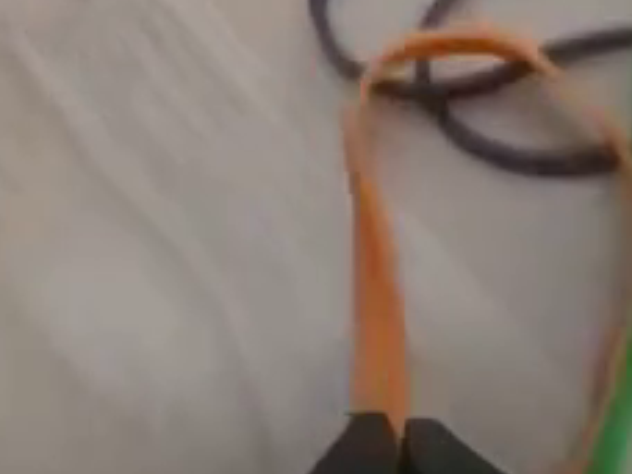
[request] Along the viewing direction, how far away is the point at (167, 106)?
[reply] roughly 0.127 metres
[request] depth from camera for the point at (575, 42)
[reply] roughly 0.121 metres
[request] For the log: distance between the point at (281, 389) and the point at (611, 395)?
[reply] roughly 0.042 metres
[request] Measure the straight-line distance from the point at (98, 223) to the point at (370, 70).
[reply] roughly 0.042 metres
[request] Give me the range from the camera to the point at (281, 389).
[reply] roughly 0.116 metres
